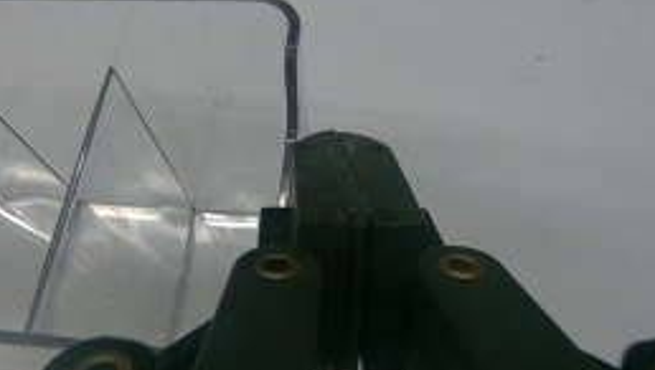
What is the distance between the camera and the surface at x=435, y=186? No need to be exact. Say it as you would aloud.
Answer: one hundred ninety-two millimetres
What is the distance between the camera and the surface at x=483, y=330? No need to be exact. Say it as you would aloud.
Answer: sixty-three millimetres
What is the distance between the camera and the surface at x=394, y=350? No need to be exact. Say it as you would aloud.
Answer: eighty-one millimetres
